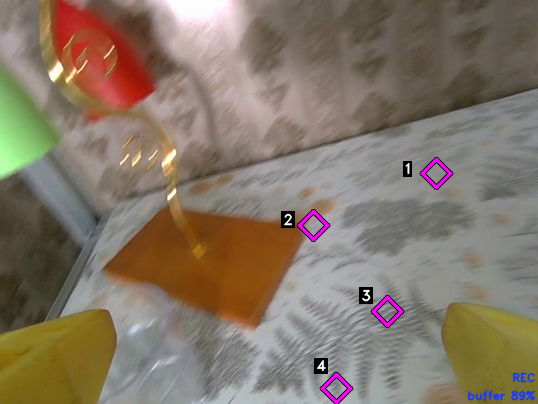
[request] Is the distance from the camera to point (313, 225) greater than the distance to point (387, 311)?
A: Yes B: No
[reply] A
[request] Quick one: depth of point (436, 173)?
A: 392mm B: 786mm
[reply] A
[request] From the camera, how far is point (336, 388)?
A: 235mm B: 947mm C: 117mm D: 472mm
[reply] A
